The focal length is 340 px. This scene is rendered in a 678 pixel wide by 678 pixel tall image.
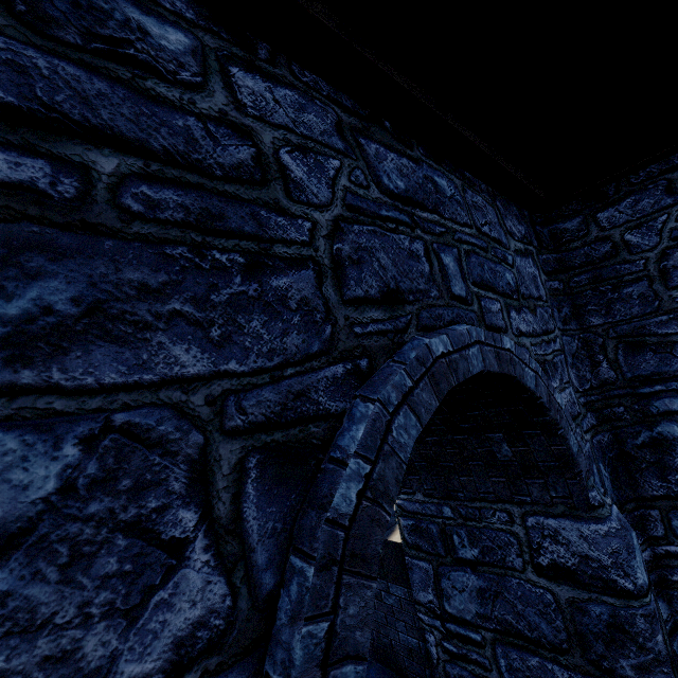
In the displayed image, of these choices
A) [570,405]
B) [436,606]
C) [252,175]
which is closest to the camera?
[252,175]

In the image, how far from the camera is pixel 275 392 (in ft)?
3.87

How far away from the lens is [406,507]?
4.20m

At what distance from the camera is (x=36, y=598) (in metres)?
0.69

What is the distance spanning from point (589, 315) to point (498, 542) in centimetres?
278

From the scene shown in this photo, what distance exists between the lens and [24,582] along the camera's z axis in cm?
68

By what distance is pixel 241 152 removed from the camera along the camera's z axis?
1.34 m

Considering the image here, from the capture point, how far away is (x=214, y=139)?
4.17 feet

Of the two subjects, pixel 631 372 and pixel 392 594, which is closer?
pixel 631 372

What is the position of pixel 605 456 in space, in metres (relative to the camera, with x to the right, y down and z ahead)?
(2.95, 1.30, 3.75)

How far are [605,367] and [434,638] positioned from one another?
12.3 ft

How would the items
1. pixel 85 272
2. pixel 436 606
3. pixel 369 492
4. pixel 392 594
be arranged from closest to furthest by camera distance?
pixel 85 272 → pixel 369 492 → pixel 436 606 → pixel 392 594

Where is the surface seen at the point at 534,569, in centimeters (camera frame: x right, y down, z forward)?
(183, 215, 317)

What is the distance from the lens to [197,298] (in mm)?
1074

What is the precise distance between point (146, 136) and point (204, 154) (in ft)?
0.62

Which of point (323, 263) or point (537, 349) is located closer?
point (323, 263)

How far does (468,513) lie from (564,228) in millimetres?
3561

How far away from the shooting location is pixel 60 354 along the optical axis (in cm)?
81

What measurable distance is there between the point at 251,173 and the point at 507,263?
267 cm

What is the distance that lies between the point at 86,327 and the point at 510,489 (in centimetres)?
365

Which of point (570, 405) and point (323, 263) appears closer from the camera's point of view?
point (323, 263)

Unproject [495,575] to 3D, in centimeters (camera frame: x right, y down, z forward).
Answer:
(158, 240, 344)

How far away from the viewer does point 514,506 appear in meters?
3.27
